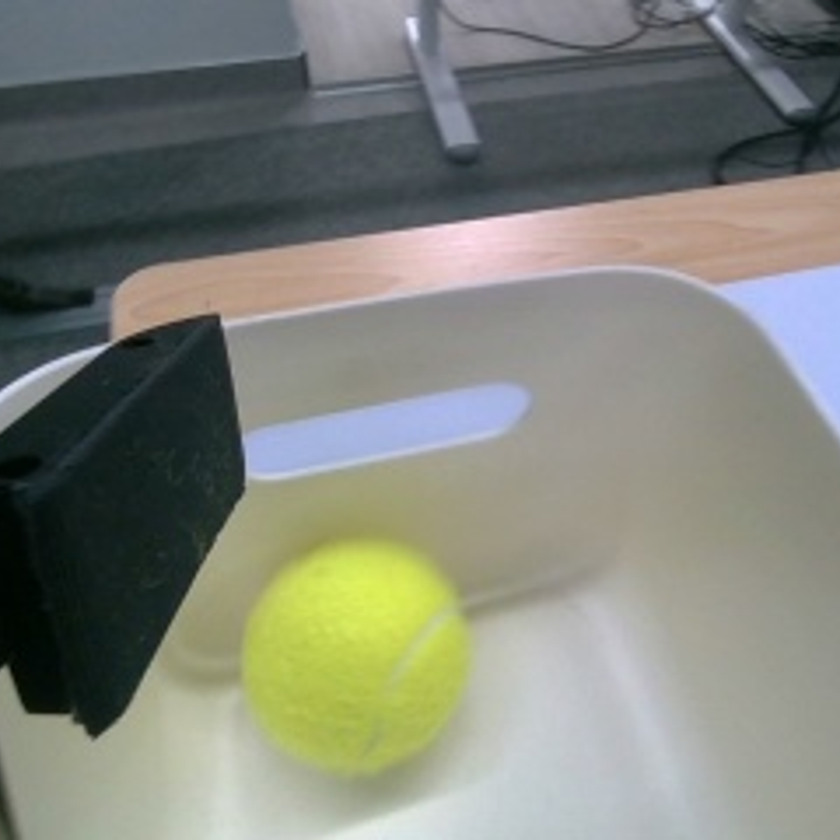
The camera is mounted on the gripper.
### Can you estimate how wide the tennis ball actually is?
About 66 millimetres, judging by the image.

